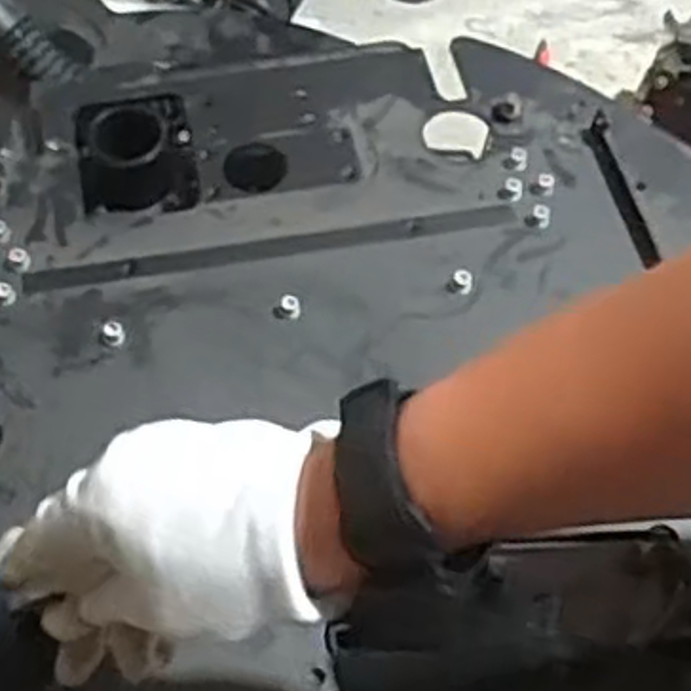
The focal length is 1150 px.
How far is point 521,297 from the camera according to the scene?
26.14 inches

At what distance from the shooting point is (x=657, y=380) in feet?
0.993

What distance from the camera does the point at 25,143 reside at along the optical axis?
2.309 ft

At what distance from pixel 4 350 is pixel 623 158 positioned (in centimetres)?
39.1

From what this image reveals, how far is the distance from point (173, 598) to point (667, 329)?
0.597 feet

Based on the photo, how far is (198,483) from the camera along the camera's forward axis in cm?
37.6

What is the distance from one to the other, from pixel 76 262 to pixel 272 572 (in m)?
0.342

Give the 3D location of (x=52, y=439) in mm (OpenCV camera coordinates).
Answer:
(-154, 49, 591)

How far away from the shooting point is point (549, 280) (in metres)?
0.670

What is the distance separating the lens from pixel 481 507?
0.337 meters

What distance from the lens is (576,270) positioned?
671 mm

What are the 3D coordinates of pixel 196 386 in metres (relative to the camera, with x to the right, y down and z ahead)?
(-0.081, 0.022, 0.617)

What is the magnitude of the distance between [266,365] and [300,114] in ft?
0.619

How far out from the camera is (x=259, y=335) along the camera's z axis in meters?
0.640

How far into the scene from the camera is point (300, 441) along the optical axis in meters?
0.386

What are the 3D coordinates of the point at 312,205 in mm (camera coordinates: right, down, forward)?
(-21, -84, 691)
